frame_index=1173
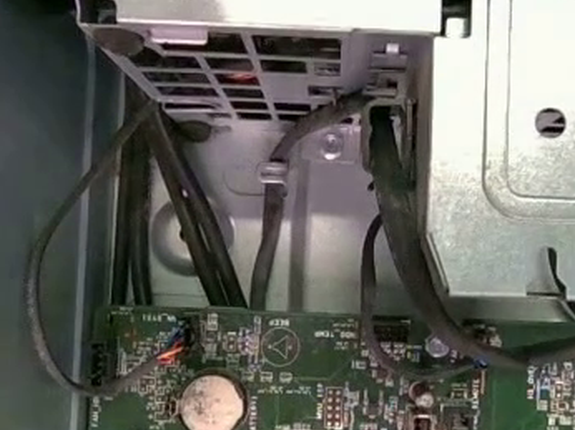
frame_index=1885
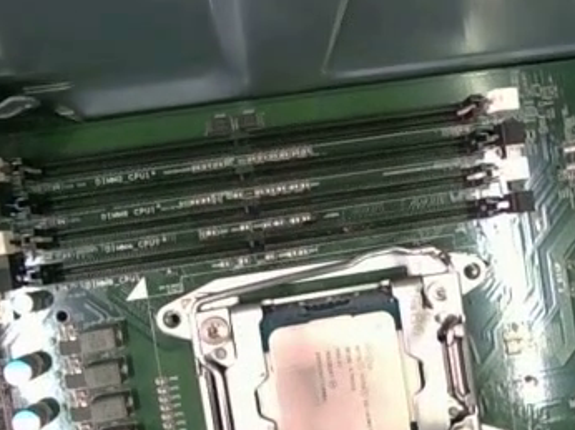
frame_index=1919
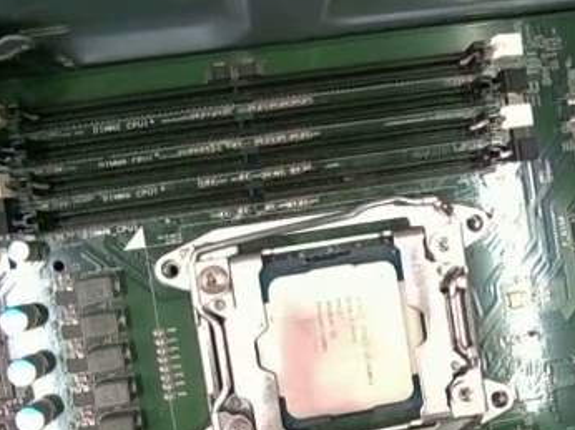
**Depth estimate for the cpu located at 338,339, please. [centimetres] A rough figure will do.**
Around 19 cm.

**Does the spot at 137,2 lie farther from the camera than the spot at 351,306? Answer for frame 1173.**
No.

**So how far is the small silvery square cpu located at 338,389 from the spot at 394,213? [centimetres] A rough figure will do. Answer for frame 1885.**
Around 6 cm.

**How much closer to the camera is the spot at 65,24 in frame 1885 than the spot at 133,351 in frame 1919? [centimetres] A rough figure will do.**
6 cm.

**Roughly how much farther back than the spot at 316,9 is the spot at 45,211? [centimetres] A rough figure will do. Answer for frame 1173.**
Around 5 cm.

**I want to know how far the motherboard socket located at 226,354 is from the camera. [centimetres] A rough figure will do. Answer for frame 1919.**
Around 20 cm.

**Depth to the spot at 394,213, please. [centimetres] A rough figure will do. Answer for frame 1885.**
Around 21 cm.

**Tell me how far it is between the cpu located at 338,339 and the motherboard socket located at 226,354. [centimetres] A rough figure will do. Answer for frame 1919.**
Around 3 cm.

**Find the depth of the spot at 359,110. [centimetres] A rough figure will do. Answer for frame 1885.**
Around 21 cm.

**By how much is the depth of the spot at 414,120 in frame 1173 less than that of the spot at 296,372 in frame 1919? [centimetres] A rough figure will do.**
4 cm.

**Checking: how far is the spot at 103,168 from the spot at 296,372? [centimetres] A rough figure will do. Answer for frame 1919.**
Around 8 cm.

